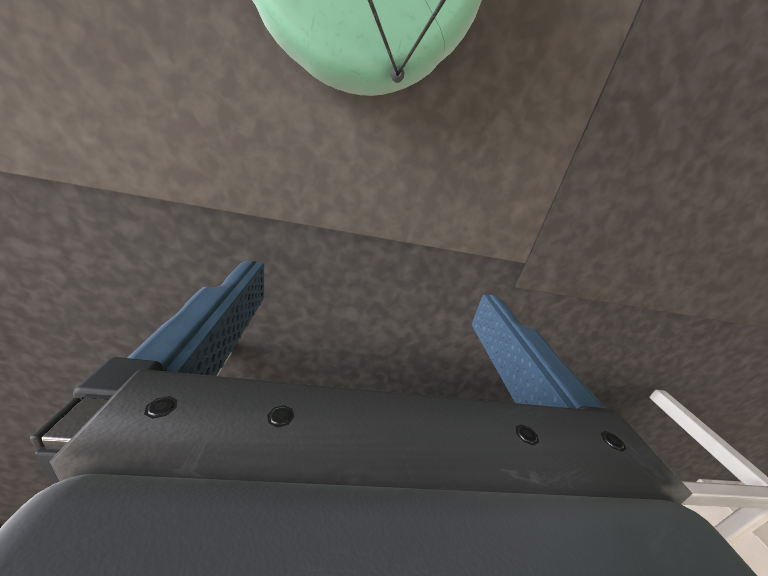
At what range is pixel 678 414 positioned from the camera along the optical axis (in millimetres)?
1328

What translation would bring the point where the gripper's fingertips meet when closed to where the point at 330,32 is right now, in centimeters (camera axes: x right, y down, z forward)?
(-9.9, -49.9, 41.7)

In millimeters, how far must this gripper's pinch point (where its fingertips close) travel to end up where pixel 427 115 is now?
851

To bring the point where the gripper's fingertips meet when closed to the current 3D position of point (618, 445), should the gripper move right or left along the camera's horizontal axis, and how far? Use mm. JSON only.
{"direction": "right", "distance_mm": 55}

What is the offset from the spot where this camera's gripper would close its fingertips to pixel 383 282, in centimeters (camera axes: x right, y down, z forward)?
(0.2, -2.4, 92.9)

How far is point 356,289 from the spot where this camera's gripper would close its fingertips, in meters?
0.940

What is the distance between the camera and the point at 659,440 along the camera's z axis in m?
1.639

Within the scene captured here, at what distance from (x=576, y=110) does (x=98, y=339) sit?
1.805 m

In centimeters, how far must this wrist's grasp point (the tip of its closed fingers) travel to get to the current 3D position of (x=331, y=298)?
96.6

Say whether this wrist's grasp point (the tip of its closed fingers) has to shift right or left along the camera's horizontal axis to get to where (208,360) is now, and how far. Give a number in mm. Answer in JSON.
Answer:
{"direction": "left", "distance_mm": 50}

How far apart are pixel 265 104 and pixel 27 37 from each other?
1.810ft

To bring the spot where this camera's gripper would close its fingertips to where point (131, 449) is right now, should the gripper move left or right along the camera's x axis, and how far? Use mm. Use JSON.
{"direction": "left", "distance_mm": 35}

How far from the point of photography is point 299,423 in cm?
5.5

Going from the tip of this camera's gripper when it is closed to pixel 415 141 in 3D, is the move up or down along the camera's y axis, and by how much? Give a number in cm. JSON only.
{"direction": "up", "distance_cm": 43.3}

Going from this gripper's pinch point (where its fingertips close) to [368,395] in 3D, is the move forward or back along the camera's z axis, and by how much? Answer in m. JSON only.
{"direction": "back", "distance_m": 0.089}

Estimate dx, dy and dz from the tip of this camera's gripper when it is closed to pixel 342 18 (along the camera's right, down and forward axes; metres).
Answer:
(-0.075, -0.518, 0.409)

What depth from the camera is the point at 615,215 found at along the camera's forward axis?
1.006 m

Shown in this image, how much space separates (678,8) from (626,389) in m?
1.449

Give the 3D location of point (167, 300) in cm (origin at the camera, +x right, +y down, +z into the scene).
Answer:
(-77.9, 4.5, 105.9)

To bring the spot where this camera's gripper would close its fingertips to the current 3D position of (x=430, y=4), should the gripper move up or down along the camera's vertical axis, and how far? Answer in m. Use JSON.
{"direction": "up", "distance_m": 0.544}
